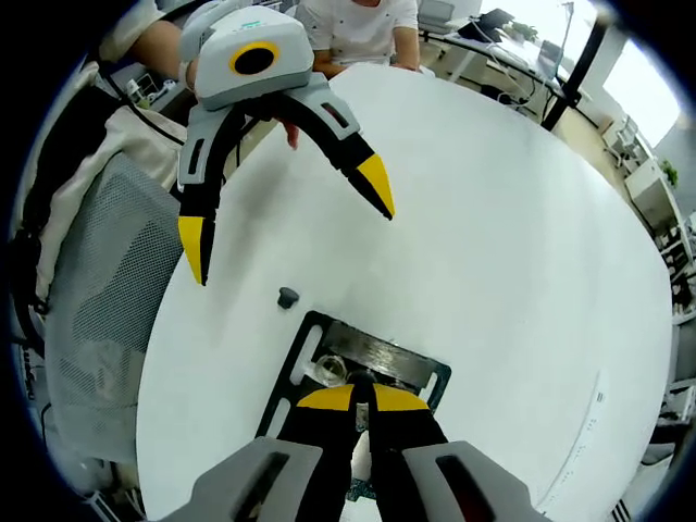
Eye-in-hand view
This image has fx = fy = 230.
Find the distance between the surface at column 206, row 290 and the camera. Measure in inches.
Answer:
~8.2 in.
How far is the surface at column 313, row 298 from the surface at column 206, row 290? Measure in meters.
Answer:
~0.124 m.
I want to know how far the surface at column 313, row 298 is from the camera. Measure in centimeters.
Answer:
~20.5 cm.
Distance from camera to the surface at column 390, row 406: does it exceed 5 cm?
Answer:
Yes.
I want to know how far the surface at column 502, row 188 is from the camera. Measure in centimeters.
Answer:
~24.0 cm.
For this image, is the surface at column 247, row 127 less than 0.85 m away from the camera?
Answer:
No.
